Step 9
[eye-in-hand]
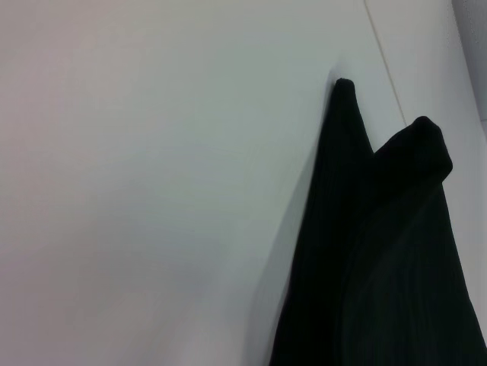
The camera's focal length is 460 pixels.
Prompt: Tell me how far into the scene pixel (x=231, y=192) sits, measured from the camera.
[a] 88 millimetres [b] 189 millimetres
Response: [b] 189 millimetres

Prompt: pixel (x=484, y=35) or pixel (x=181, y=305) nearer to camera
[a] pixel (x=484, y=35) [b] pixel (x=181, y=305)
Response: [b] pixel (x=181, y=305)

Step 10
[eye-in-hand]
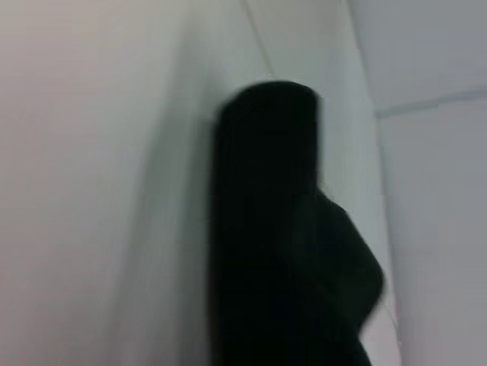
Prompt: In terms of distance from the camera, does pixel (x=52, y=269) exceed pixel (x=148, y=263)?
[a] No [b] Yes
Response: [a] No

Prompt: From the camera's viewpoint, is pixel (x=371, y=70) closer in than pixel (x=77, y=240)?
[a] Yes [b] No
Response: [b] No

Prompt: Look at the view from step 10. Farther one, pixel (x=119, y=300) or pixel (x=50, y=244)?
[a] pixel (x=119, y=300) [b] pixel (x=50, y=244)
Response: [a] pixel (x=119, y=300)

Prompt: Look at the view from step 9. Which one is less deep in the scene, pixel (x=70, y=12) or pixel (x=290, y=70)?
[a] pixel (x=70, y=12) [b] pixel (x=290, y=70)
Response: [a] pixel (x=70, y=12)

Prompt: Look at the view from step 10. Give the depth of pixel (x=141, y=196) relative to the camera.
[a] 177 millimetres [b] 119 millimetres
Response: [a] 177 millimetres

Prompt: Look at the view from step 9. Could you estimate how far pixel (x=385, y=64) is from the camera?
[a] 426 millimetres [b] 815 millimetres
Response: [a] 426 millimetres

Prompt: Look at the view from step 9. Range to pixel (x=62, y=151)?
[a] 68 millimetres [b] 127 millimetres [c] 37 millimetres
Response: [b] 127 millimetres

